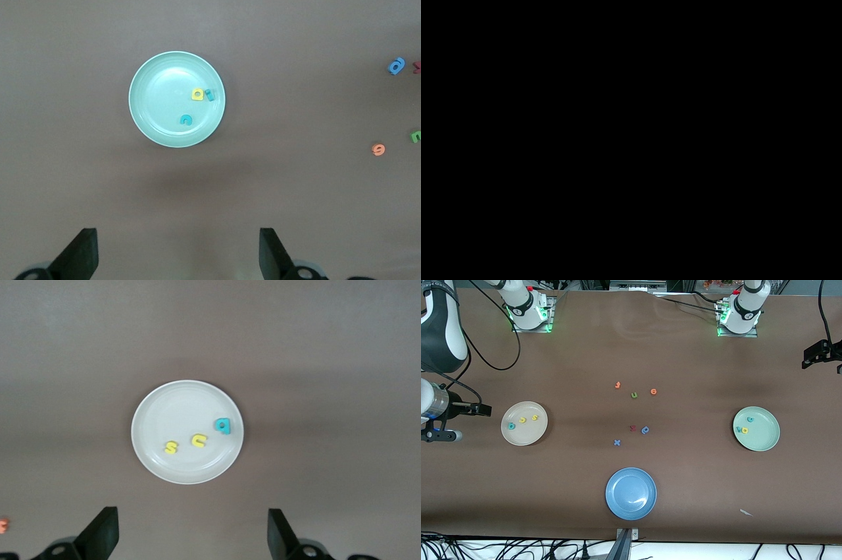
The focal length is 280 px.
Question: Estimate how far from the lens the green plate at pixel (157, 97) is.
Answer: around 57.6 cm

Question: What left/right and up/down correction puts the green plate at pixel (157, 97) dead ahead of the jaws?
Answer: left: 7.3 cm, up: 9.4 cm

